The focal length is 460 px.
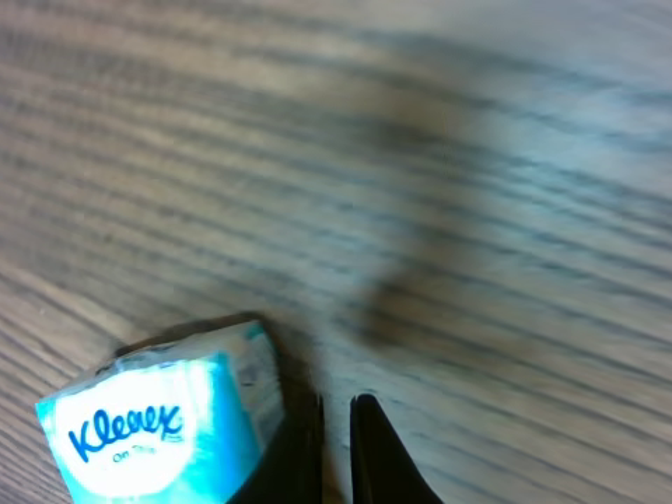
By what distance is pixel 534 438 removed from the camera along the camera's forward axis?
0.112 meters

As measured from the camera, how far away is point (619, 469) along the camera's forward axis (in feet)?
0.356

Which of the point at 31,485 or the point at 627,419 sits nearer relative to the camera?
the point at 627,419

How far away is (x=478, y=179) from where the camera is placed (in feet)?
0.344

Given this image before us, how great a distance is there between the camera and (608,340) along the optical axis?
0.104 meters

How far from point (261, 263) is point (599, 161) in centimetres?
8.4

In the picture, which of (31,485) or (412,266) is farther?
(31,485)

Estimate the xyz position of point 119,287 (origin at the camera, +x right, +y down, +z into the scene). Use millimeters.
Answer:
(-61, 10, 129)

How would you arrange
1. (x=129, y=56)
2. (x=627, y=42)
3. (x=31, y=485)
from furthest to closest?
(x=31, y=485) > (x=129, y=56) > (x=627, y=42)

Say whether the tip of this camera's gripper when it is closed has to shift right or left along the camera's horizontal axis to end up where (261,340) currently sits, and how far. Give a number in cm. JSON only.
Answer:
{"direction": "left", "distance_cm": 2.2}

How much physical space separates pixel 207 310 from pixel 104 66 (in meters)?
0.069

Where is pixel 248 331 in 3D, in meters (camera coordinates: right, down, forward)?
(-0.022, 0.020, 0.116)

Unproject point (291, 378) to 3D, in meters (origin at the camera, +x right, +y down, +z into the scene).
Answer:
(-0.012, 0.034, 0.122)

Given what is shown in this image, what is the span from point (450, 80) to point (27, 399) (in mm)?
153

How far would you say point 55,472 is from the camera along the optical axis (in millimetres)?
144

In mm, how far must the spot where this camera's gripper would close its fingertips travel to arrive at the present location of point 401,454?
29

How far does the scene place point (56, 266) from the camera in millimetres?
132

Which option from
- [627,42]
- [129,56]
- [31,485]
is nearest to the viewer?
[627,42]

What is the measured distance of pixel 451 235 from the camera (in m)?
0.108

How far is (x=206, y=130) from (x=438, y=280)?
0.070 m

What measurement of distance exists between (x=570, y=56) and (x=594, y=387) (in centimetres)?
7.7

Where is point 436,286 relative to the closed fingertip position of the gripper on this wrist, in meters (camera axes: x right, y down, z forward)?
(0.022, -0.026, 0.016)

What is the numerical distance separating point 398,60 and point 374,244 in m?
0.043

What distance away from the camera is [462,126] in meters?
0.104

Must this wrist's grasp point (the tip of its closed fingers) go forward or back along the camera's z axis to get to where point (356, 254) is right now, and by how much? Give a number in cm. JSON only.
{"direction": "forward", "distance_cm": 1.8}

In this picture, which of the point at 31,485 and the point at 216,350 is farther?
the point at 31,485

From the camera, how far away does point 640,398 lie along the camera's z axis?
105 mm
